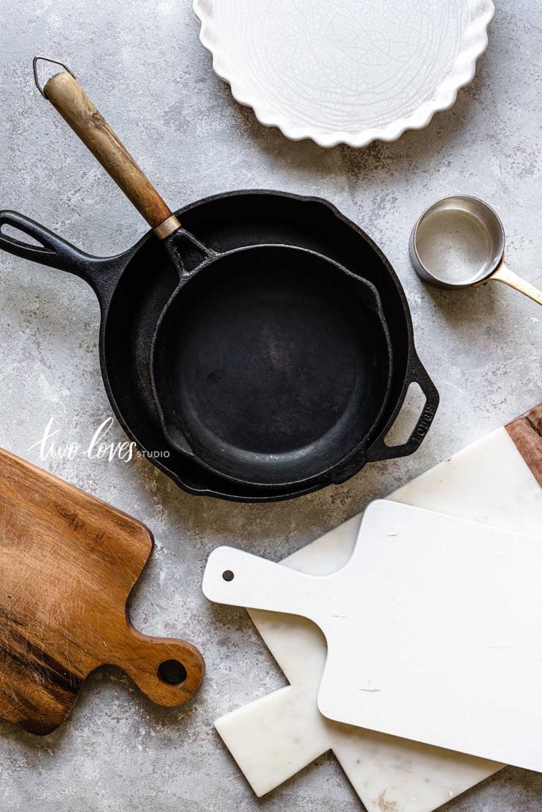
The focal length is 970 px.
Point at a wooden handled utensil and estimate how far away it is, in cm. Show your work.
Pixel: (263, 353)
Edges: (39, 57), (354, 470)
Span in pixels = sqrt((354 - 39)^2 + (470 - 57)^2) = 519 px
Real span ≈ 46.0 cm
Depth = focal length * real span / span in pixels = 970 * 46.0 / 519 = 86.0 cm
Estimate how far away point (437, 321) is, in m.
0.87
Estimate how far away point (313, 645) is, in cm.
86.0
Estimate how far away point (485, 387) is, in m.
0.87
